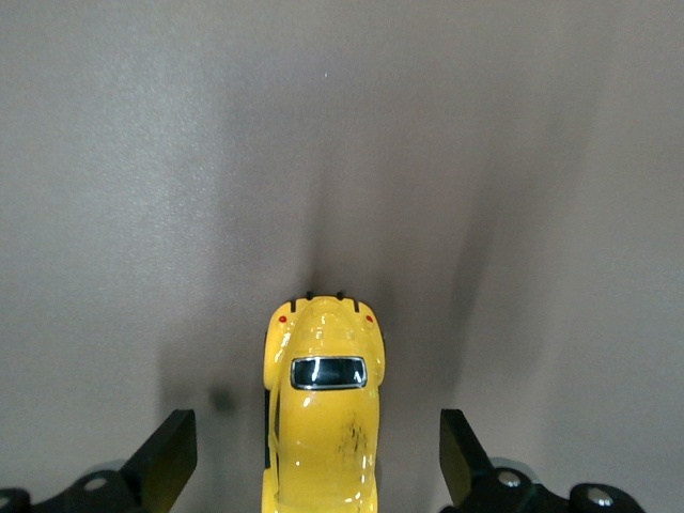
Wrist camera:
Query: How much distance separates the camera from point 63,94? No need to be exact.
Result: Roughly 14 cm
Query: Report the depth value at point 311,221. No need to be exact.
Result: Roughly 16 cm
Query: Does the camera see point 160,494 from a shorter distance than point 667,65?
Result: Yes
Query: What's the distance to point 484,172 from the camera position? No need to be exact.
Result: Roughly 17 cm
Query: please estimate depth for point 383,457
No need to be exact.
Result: Roughly 18 cm
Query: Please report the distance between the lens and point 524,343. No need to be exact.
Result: Roughly 18 cm
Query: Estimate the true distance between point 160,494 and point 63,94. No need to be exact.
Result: Roughly 13 cm
